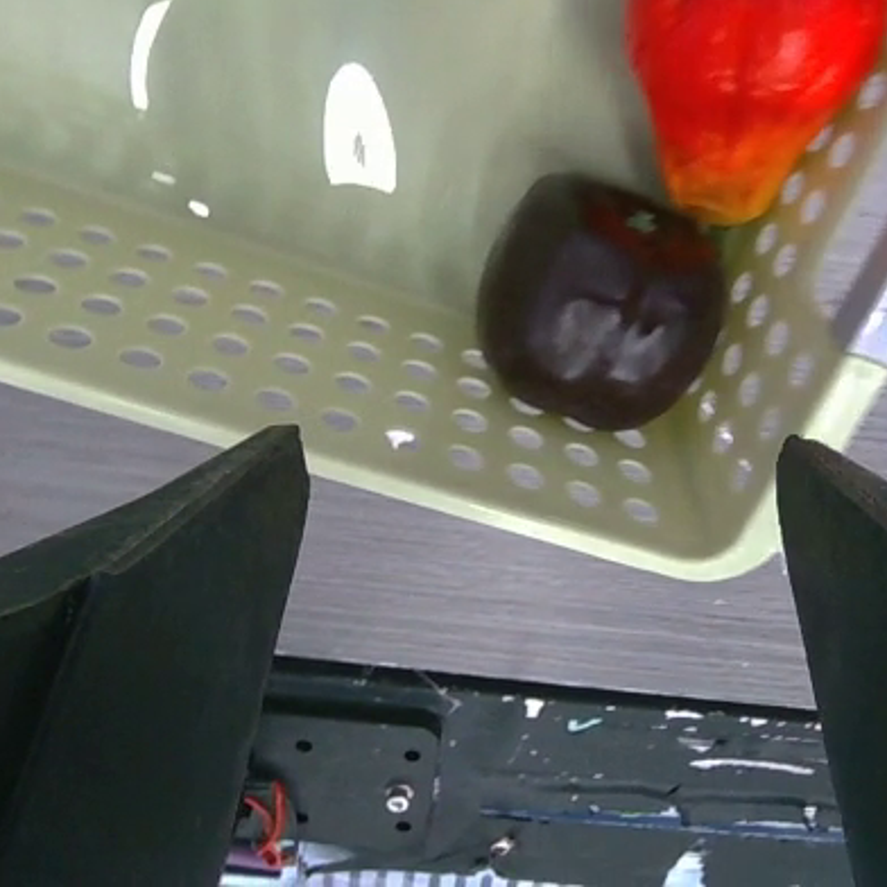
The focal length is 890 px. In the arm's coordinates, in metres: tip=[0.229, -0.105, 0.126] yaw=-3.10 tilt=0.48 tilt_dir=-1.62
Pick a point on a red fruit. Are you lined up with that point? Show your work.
Red fruit: at (756, 3)
Going straight down, the gripper lands at: (529, 311)
Gap right in the picture ≈ 0.046 m
Gap up in the picture ≈ 0.068 m
Picture right, in the arm's axes = (cos(yaw), sin(yaw)) = (cos(-3.10), sin(-3.10)) = (-0.999, -0.042)
Picture up, in the arm's axes = (-sin(yaw), cos(yaw)) = (0.042, -0.999)
Move = gap right × picture right + gap up × picture up = 0.046 × (-0.999, -0.042) + 0.068 × (0.042, -0.999) = (-0.043, -0.070) m
Target = tip + move = (0.229, -0.105) + (-0.043, -0.070) = (0.186, -0.175) m
Length of the move = √((-0.043)² + (-0.070)²) = 0.082 m
Lined up (within 0.02 m)? 0.082 ≥ 0.02, so no
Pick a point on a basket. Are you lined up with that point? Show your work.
Basket: at (197, 105)
Going straight down, the gripper lands at: (529, 311)
Gap right in the picture ≈ -0.087 m
Gap up in the picture ≈ 0.039 m
Picture right, in the arm's axes = (cos(yaw), sin(yaw)) = (cos(-3.10), sin(-3.10)) = (-0.999, -0.042)
Picture up, in the arm's axes = (-sin(yaw), cos(yaw)) = (0.042, -0.999)
Move = gap right × picture right + gap up × picture up = -0.087 × (-0.999, -0.042) + 0.039 × (0.042, -0.999) = (0.089, -0.035) m
Target = tip + move = (0.229, -0.105) + (0.089, -0.035) = (0.318, -0.140) m
Length of the move = √(0.089² + (-0.035)²) = 0.096 m
Lined up (within 0.02 m)? 0.096 ≥ 0.02, so no
